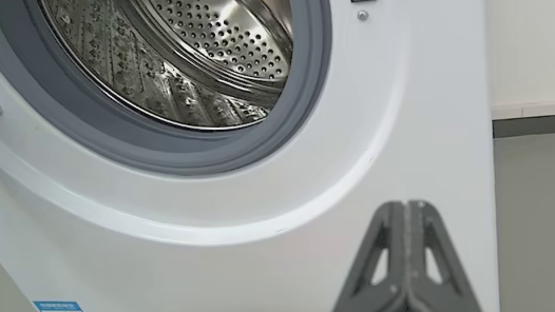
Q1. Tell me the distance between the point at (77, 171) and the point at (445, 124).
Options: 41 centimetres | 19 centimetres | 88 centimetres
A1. 41 centimetres

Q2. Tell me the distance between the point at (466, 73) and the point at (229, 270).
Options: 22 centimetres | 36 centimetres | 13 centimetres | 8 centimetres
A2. 36 centimetres

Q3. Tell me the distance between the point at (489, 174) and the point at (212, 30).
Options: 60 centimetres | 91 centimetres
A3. 60 centimetres

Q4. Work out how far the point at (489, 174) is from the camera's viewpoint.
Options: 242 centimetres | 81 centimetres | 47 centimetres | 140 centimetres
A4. 47 centimetres

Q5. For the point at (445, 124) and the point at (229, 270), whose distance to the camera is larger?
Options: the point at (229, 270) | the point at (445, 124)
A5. the point at (229, 270)

